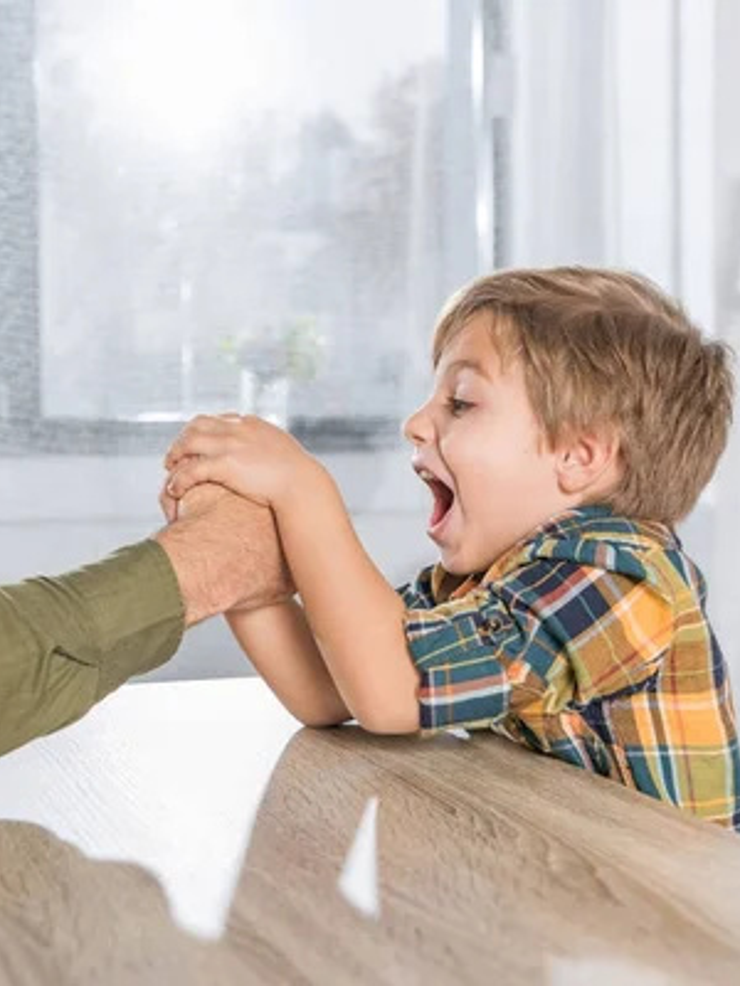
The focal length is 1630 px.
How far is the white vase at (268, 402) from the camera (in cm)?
346.2
